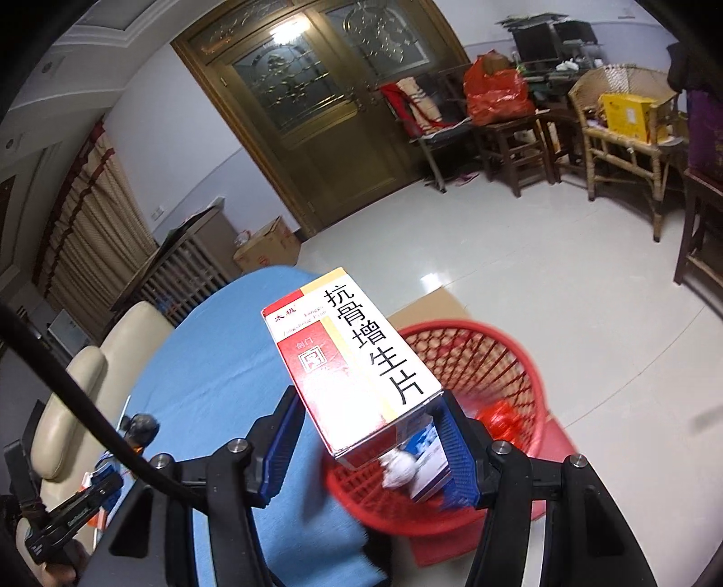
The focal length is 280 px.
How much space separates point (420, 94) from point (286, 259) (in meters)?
1.86

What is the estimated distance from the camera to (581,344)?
2.332 feet

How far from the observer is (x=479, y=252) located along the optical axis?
4.222ft

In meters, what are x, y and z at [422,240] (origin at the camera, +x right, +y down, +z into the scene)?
(0.349, -0.472, 1.622)

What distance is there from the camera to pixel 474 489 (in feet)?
0.21

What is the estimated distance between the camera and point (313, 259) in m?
2.20

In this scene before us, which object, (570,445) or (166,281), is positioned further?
(166,281)

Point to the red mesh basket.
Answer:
(479, 357)

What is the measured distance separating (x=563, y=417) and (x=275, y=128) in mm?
2755

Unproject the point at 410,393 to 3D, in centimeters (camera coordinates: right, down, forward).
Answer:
(1.6, 2.7, 9.5)

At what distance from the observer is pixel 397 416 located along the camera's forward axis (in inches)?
3.61

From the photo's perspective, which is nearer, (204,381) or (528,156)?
(204,381)

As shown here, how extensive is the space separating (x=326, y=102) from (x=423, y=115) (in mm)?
844

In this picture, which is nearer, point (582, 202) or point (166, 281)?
point (582, 202)

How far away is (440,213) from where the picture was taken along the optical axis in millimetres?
1757

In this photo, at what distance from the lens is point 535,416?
0.658 ft

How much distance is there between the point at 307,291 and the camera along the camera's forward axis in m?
0.13

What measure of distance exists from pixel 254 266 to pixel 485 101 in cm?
214.6
